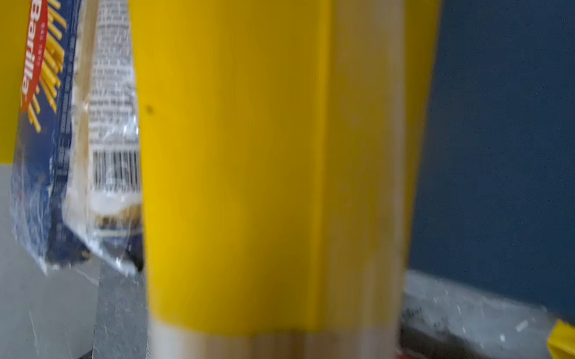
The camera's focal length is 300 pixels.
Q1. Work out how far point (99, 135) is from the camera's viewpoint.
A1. The distance between the lens and point (99, 135) is 0.141 metres.

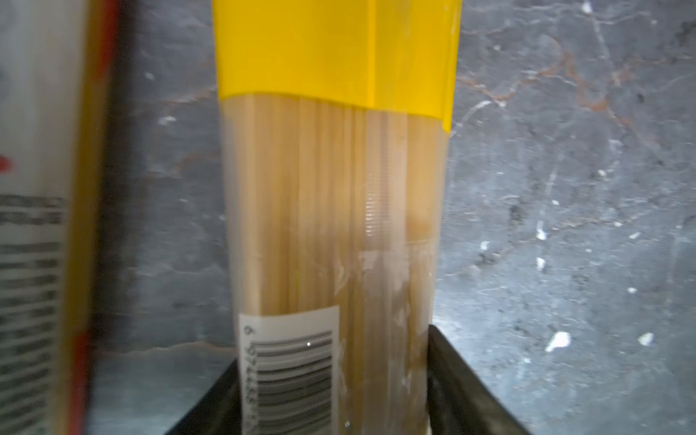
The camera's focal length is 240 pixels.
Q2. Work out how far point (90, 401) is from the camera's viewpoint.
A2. The distance between the lens and point (90, 401) is 0.088 metres.

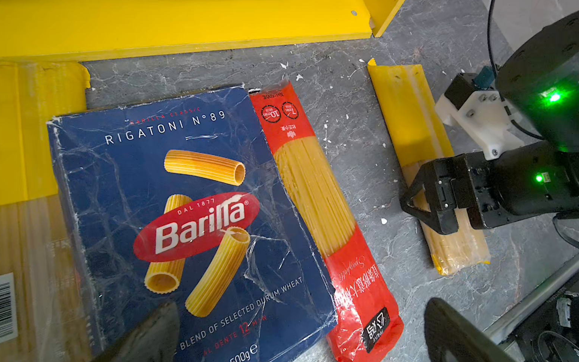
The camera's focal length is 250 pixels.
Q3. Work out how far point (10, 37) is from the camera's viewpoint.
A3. The distance between the lens and point (10, 37) is 0.245 metres.

